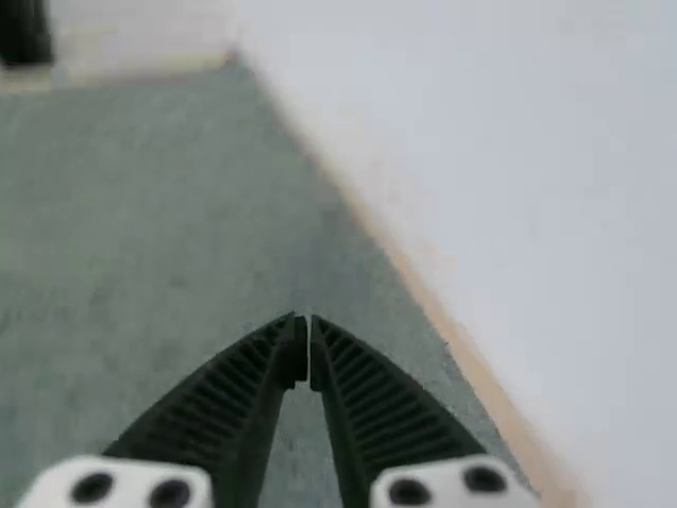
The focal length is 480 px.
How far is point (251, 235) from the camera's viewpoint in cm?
37.5

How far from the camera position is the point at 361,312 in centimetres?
37.8

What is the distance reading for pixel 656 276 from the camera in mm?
287

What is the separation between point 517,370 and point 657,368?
105 mm

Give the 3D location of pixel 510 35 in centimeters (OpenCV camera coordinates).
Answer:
(11.7, -14.0, 31.9)

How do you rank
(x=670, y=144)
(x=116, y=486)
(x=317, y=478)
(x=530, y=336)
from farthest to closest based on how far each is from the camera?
(x=530, y=336) > (x=317, y=478) > (x=670, y=144) > (x=116, y=486)

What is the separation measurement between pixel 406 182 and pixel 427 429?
1.157ft

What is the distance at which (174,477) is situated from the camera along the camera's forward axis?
73mm

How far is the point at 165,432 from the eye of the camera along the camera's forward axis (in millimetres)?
86

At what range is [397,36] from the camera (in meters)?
0.39

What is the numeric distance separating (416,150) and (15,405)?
1.091ft

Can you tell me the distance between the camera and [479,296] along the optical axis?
39.7cm

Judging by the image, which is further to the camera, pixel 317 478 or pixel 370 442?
pixel 317 478

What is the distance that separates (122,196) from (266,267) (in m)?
0.12

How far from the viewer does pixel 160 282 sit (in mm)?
335

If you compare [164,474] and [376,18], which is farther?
[376,18]

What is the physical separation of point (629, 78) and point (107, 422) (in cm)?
35.9

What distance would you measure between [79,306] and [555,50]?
0.34 metres

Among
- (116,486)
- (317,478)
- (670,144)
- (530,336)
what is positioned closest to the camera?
(116,486)

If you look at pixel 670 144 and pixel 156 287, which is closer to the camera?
pixel 670 144

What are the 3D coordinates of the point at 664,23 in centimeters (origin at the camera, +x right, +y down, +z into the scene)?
(17.3, -11.7, 24.9)

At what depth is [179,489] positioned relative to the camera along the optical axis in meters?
0.07

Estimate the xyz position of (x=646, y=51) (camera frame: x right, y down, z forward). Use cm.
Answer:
(16.9, -10.6, 25.9)
